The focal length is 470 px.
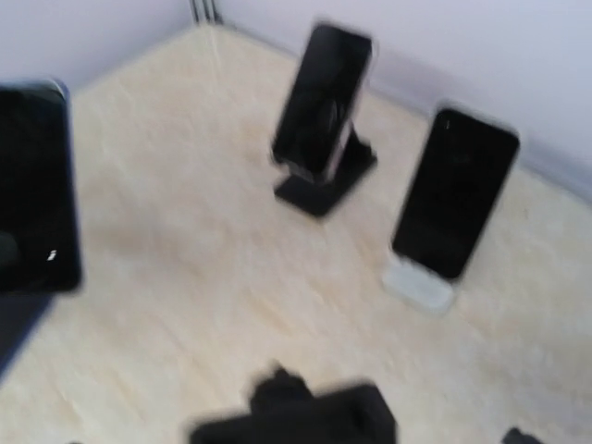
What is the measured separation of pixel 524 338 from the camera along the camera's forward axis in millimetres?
388

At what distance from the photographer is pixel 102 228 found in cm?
50.6

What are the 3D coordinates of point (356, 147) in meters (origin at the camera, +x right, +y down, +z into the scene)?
(0.073, -0.084, 0.525)

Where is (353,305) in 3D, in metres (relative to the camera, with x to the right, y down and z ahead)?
(0.057, 0.076, 0.425)

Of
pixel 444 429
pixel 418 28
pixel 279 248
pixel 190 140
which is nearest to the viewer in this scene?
pixel 444 429

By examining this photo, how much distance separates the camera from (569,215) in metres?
0.468

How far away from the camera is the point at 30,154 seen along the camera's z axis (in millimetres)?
269

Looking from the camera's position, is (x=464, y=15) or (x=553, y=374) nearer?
(x=553, y=374)

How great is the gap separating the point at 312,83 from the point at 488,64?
8.71 inches

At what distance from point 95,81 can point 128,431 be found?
1.816 feet

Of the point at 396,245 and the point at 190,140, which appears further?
the point at 190,140

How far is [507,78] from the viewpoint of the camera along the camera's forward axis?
497 mm

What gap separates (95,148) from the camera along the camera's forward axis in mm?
598

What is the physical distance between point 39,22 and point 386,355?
2.170 feet

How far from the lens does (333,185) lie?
1.674 ft

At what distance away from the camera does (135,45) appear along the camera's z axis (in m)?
0.776

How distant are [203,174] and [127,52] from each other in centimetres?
37.5

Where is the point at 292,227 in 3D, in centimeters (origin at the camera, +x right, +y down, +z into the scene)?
(0.2, 0.5, 48.7)

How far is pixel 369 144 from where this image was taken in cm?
52.4

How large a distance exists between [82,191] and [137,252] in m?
0.134

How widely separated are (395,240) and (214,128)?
0.998 ft

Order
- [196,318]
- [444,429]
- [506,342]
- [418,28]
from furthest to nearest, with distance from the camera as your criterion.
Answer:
[418,28], [196,318], [506,342], [444,429]

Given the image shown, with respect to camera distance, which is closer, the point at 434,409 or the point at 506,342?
the point at 434,409
